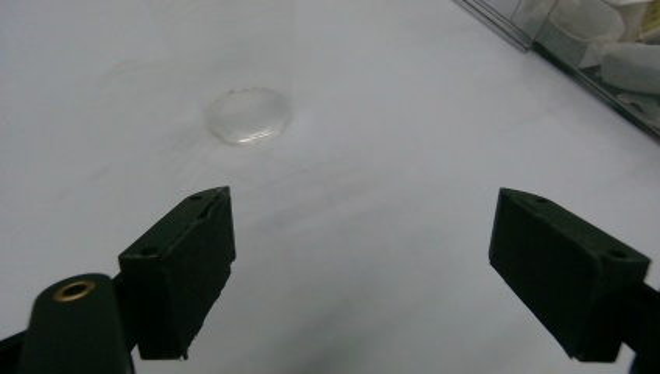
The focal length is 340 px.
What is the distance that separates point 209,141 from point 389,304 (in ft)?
0.430

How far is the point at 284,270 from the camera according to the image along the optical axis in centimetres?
15.7

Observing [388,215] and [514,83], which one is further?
[514,83]

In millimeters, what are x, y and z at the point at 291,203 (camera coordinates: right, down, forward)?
(-20, 8, 174)

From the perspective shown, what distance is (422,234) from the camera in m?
0.168

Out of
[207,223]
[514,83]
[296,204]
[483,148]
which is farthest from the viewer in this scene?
[514,83]

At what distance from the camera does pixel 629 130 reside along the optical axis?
0.679 ft

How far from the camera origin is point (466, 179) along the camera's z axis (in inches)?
7.25

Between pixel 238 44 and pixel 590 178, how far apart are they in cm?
23.8

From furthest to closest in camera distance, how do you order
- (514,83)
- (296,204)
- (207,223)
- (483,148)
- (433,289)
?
(514,83) → (483,148) → (296,204) → (433,289) → (207,223)

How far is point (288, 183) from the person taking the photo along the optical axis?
0.180 meters

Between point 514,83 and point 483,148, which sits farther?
point 514,83

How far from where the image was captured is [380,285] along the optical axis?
15.4cm

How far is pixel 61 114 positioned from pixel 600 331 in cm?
26.2

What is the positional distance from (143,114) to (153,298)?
6.70 inches

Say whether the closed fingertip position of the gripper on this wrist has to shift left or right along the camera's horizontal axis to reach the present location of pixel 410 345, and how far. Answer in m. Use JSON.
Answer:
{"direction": "right", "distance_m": 0.024}

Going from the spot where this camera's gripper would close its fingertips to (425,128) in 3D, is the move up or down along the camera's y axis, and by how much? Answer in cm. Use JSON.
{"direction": "up", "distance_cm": 4.3}

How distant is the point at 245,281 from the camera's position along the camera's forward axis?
153 mm

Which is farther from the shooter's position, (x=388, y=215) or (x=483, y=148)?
(x=483, y=148)

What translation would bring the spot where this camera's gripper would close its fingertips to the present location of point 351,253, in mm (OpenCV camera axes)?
(0, 24, 48)

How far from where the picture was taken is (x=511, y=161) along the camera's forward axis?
192mm

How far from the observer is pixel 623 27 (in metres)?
0.195

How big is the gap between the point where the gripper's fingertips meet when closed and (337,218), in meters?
0.058

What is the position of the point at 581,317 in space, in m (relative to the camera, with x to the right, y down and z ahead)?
(0.049, 0.025, 0.065)

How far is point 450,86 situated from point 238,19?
6.51 inches

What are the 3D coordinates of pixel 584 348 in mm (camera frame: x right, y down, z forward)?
(50, 32, 66)
